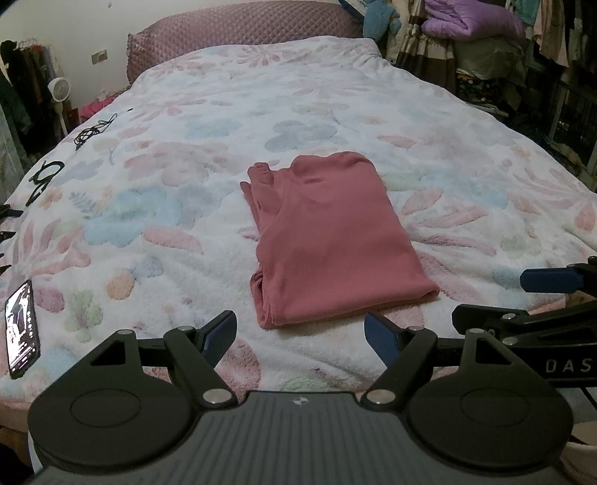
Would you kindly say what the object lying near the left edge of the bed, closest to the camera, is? A smartphone
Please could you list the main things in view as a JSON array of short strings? ["bed", "floral bedspread", "folded pink cloth", "smartphone", "black cables", "padded headboard", "purple folded bedding", "hanging clothes", "white fan", "robot grippers"]
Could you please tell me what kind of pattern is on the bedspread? Pastel flowers and leaves
What's the depth to pixel (419, 361)? Around 3.0 inches.
distance from camera to the blanket at (149, 239)? 12.2 inches from the camera.
Length of the straight line joining pixel (322, 218) and pixel (419, 361)? Somewhere around 10.1 inches.
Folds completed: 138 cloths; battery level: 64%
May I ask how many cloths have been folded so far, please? 138 cloths
Determine the distance from pixel (114, 417) to the blanket at (149, 239). About 12.0 inches apart.
